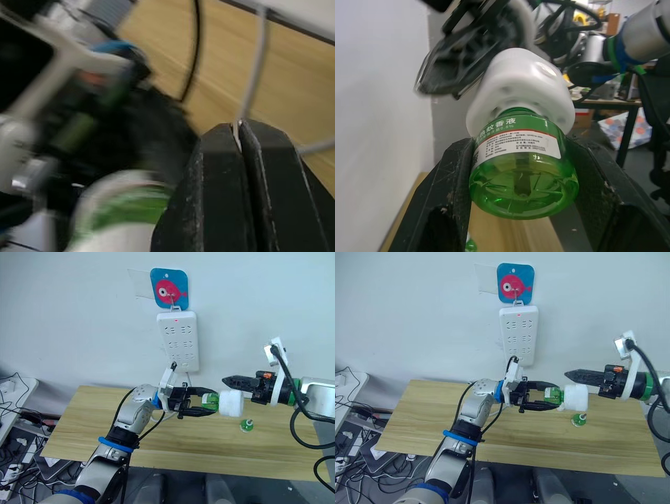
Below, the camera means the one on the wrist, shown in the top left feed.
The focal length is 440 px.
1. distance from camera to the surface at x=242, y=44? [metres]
0.499 m
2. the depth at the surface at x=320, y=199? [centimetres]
7.0 cm
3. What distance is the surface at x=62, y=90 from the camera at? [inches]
8.2 in
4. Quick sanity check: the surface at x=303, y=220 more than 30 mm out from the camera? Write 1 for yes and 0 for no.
1
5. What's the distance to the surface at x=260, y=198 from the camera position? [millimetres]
69 mm
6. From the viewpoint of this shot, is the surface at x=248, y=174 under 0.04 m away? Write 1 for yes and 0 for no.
0
